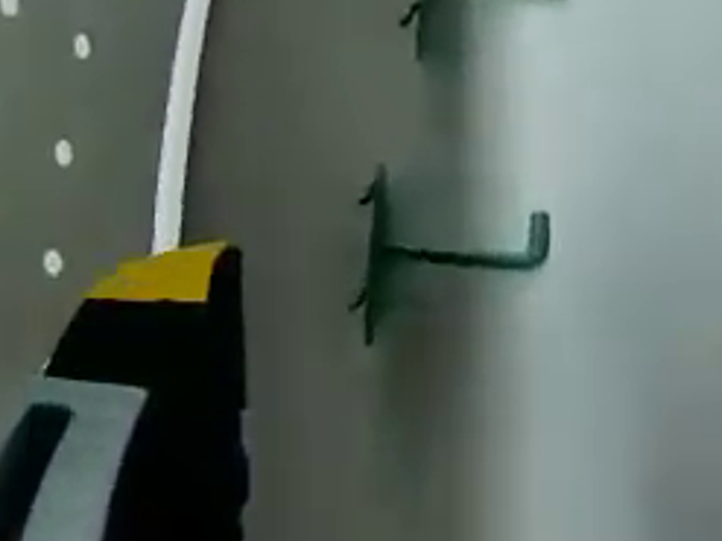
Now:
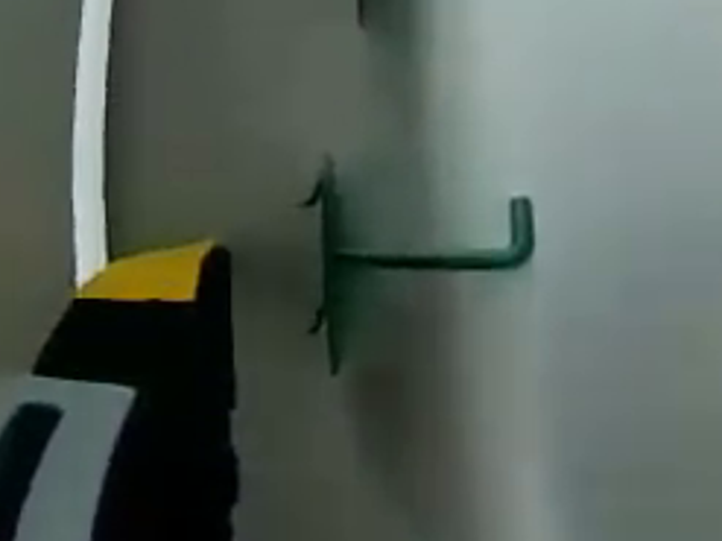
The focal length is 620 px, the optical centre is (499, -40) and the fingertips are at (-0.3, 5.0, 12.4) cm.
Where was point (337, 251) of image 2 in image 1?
[384, 244]
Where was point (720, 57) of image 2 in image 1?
out of view
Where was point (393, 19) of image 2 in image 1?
[446, 56]
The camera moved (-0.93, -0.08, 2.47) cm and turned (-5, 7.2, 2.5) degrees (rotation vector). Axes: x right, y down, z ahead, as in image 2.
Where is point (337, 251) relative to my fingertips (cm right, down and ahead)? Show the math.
Same point in image 1: (384, 244)
Lens distortion: significant, but it mostly cancels in the depth
With the camera's turn undone = (384, 244) rotated by (5, -7.2, -2.5) degrees = (318, 195)
Parallax in y = 195 - 251 = -56 px
Pixels from centre = 195 - (-40) = 235 px
Depth = (focal length × move down - pixels from centre × move ahead) / parallax = (620 × (-0.08) - 235 × 2.47) / (-56) = (-49.6 - 580.45) / (-56) = -630.05 / (-56) = 11.3 cm
Right of the camera ≈ -3.3 cm
Down from the camera ≈ 6.0 cm
From the fingertips = (right, down, depth) - fingertips = (-3.3, 6.0, 11.3) - (-0.3, 5.0, 12.4) = (-3.0, 1.0, -1.1) cm
If I closed now, would that point be between the fingertips? maybe
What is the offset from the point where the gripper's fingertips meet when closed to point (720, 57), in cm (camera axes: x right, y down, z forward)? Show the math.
Same point in image 1: out of view, so can't triangulate
Depth by eye ≈ 13.3 cm
Right of the camera ≈ 5.0 cm
Down from the camera ≈ 2.2 cm
From the fingertips = (right, down, depth) - fingertips = (5.0, 2.2, 13.3) - (-0.3, 5.0, 12.4) = (5.3, -2.8, 0.9) cm
If I closed now, would that point be between the fingertips? no
